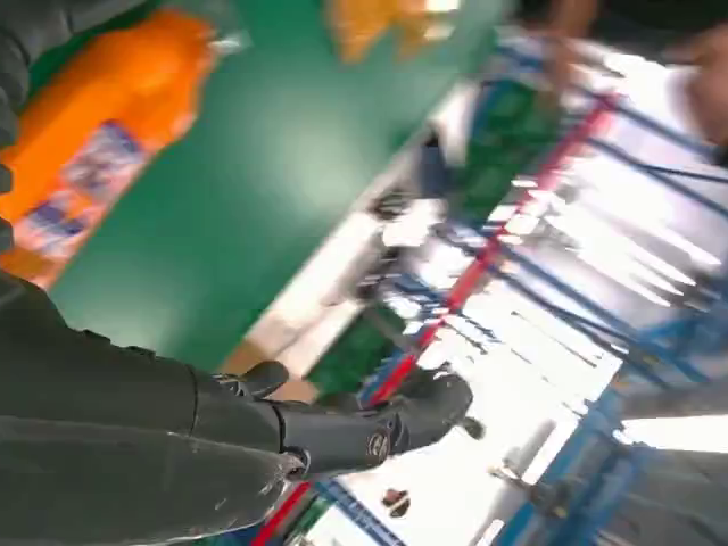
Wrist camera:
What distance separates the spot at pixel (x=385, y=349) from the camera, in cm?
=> 254.5
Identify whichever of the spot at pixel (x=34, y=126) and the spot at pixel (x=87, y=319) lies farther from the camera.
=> spot at pixel (x=87, y=319)
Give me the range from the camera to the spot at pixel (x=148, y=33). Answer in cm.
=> 34.4
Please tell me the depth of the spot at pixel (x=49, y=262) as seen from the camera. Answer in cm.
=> 35.4
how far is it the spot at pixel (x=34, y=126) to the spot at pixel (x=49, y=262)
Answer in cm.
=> 10.1
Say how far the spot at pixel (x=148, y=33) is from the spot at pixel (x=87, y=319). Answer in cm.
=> 31.1
